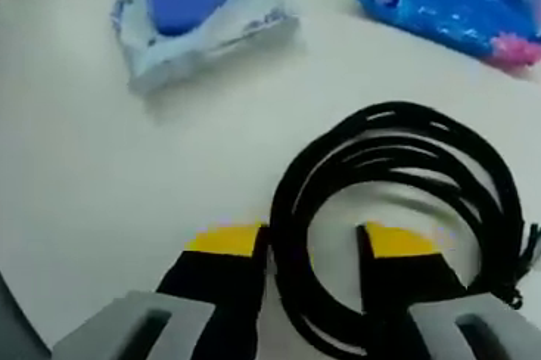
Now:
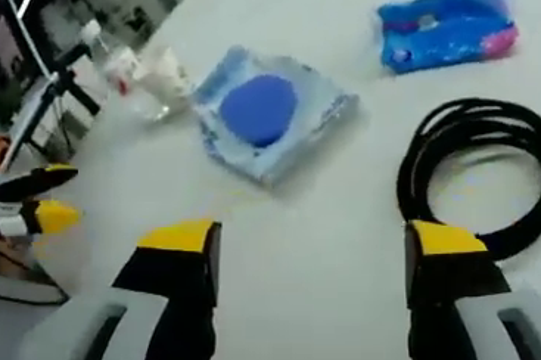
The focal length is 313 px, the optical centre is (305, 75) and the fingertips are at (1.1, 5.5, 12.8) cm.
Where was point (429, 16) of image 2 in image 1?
out of view
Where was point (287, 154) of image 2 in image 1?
[179, 59]
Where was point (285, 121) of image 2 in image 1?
[205, 14]
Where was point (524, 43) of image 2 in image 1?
out of view
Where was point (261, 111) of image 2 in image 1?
out of view
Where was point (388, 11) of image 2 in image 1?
out of view
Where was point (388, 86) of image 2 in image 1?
[347, 27]
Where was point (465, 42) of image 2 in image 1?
[474, 24]
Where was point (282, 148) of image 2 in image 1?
[179, 47]
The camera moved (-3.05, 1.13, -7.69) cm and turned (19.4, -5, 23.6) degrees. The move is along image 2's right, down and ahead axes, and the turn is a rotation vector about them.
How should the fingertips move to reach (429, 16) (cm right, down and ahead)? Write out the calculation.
Same point in image 1: out of view, so can't triangulate
Depth by eye ≈ 27.4 cm
Right of the camera ≈ 11.7 cm
Down from the camera ≈ -5.5 cm
Offset = (right, down, depth) - fingertips = (11.7, -5.5, 27.4) - (1.1, 5.5, 12.8) = (10.6, -11.0, 14.6) cm
Between the fingers? no
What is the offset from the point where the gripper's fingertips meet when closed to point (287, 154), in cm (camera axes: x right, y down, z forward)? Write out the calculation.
Same point in image 1: (179, 59)
Lens distortion: too large to triangulate
Depth by eye ≈ 24.3 cm
Right of the camera ≈ -1.4 cm
Down from the camera ≈ 6.3 cm
Offset = (right, down, depth) - fingertips = (-1.4, 6.3, 24.3) - (1.1, 5.5, 12.8) = (-2.5, 0.8, 11.5) cm
Between the fingers? no
